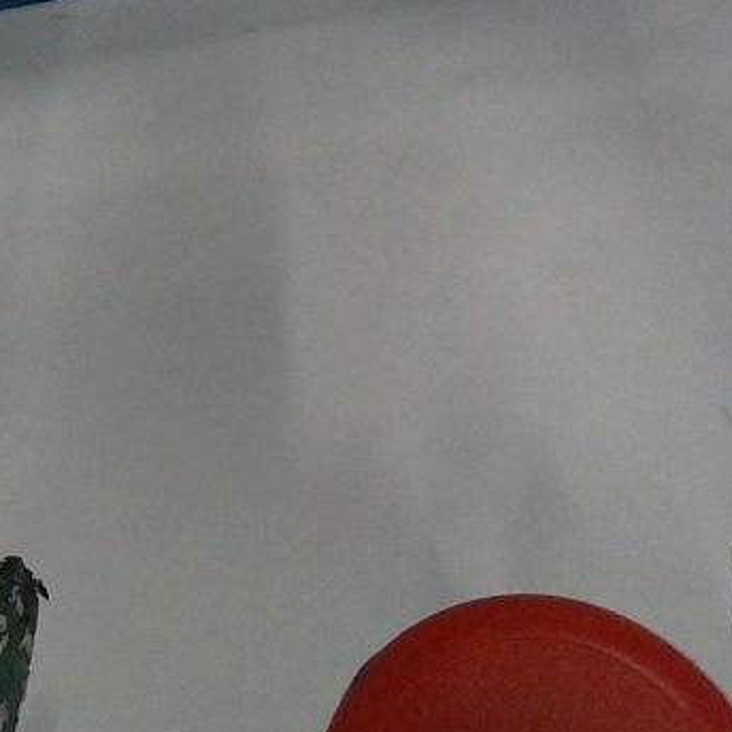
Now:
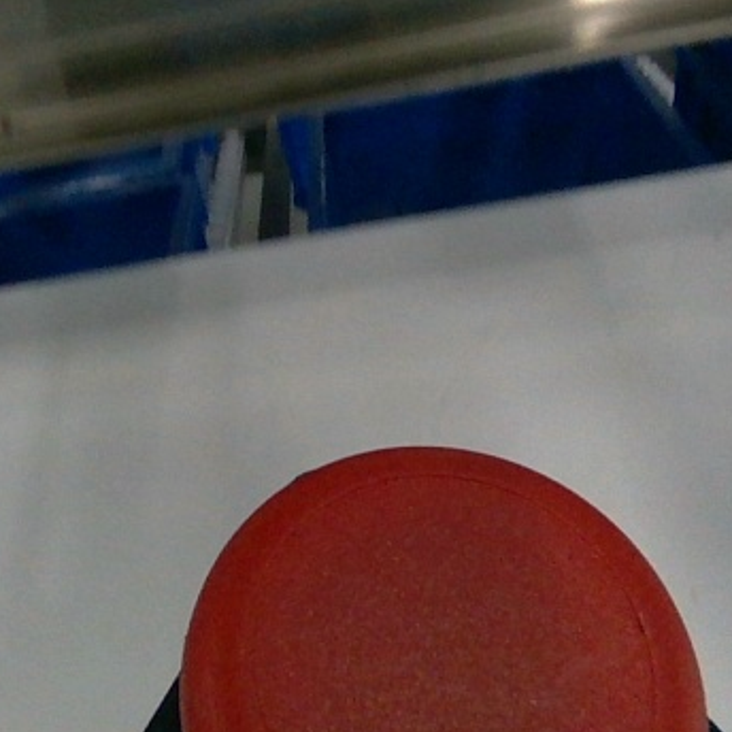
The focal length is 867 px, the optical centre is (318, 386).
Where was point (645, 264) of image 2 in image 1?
out of view
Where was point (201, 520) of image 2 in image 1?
[74, 310]
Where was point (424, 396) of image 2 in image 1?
[377, 156]
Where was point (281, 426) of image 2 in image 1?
[189, 194]
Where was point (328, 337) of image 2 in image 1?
[258, 85]
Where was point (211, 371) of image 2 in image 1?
[105, 129]
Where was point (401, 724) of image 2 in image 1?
moved
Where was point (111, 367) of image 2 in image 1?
out of view
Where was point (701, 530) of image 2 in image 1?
out of view
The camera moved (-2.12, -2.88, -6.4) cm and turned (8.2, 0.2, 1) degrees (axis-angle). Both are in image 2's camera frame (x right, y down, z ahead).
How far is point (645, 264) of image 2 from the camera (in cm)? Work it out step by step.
Match in image 1: out of view, so can't triangulate
Estimated depth ≈ 29.9 cm
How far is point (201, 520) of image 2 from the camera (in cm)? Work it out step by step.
Match in image 1: (74, 310)
Lens distortion: small
Corrected for the turn = (74, 310) rotated by (-8.2, -0.2, -1) degrees = (71, 439)
Shift in x = 71 - 201 = -130 px
Pixels from centre = 71 - 318 = -247 px
Depth = (focal length × move right - pixels from centre × move ahead) / shift = (867 × (-2.12) - (-247) × (-6.4)) / (-130) = (-1838.04 - 1580.8) / (-130) = -3418.84 / (-130) = 26.3 cm
